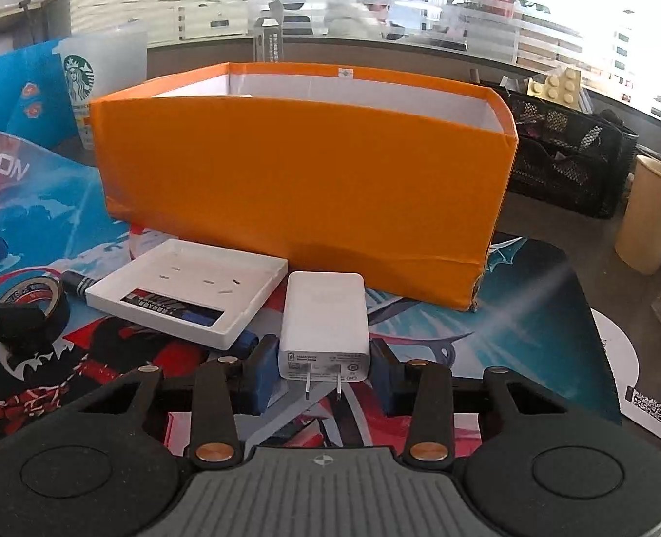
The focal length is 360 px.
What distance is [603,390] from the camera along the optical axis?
14.8cm

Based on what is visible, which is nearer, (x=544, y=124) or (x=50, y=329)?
(x=50, y=329)

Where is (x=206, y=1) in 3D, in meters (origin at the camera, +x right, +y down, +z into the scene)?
(-0.429, -0.940, 0.973)

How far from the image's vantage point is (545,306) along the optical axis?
7.98 inches

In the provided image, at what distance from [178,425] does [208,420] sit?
85mm

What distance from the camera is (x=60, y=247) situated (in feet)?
0.759

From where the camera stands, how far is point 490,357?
17.1cm

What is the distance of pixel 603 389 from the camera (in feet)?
0.488

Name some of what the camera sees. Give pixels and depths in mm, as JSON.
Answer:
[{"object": "printed mat", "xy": [505, 326], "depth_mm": 189}, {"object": "dark marker", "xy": [79, 282], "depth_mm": 182}, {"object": "white charger", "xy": [323, 324], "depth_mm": 145}, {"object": "shallow white tray", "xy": [188, 295], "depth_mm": 180}, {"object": "orange box", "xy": [305, 190], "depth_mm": 185}]

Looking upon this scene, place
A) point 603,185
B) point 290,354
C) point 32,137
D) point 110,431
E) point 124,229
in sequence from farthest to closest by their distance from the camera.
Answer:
point 32,137
point 603,185
point 124,229
point 290,354
point 110,431

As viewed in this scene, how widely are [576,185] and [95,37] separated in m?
0.604

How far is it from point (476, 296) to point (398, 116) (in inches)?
4.65

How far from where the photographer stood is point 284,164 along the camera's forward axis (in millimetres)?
180

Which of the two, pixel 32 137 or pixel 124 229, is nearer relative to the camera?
pixel 124 229

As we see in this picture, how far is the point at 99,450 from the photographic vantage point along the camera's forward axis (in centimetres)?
4.7

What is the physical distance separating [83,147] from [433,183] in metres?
0.531

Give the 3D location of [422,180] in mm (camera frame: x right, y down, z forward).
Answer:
(43, -41, 162)

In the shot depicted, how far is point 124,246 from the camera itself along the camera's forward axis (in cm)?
23.6
